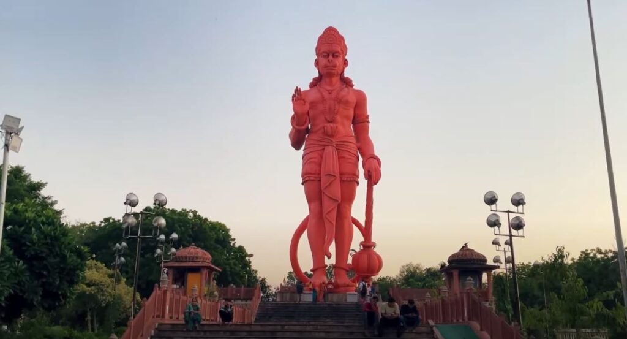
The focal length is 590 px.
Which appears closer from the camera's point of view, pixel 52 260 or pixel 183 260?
pixel 52 260

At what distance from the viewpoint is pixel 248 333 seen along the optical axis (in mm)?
11805

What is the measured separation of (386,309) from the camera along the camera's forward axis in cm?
1163

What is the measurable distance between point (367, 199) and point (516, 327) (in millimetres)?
9163

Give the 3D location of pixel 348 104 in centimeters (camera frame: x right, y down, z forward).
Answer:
(115, -212, 1941)

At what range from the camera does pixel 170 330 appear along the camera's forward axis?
1203cm

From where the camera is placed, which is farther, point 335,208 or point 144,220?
point 144,220

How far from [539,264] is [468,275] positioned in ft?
31.7

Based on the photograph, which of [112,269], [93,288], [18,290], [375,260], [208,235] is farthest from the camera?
[208,235]

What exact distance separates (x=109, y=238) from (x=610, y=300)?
2840cm

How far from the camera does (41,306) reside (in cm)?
1616

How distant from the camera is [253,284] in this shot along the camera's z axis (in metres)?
44.0

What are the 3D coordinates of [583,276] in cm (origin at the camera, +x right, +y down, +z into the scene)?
(1343, 534, 2959)

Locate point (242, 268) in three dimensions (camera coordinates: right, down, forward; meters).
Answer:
(-5.04, 7.01, 42.00)

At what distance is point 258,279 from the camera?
45.8 m

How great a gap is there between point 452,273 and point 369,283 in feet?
31.6

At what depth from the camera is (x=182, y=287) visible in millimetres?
28812

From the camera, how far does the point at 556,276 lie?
1171cm

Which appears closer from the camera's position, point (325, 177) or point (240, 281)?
point (325, 177)

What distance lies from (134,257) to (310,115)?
2107 cm

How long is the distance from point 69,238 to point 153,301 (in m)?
5.40

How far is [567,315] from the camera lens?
10773mm

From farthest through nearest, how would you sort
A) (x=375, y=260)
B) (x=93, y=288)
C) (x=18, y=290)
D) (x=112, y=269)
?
1. (x=112, y=269)
2. (x=93, y=288)
3. (x=375, y=260)
4. (x=18, y=290)
